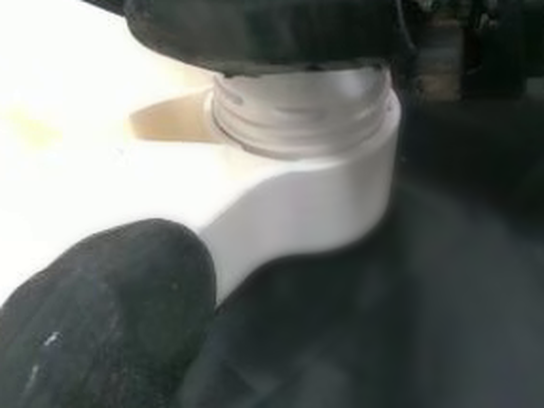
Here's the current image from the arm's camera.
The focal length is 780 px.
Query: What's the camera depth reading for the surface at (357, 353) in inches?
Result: I'd estimate 7 in.
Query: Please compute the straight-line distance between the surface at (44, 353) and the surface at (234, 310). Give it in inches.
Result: roughly 5 in
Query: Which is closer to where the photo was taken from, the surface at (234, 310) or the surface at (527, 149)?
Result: The surface at (234, 310), by the look of it.
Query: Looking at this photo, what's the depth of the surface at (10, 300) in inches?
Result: The camera is 3 in from the surface at (10, 300).
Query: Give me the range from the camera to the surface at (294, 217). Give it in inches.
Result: About 7 in from the camera.
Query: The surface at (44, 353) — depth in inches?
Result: Around 3 in.
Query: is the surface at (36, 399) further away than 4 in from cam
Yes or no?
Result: No.
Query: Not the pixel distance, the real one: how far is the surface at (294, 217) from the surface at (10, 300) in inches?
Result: Best guess: 5 in.
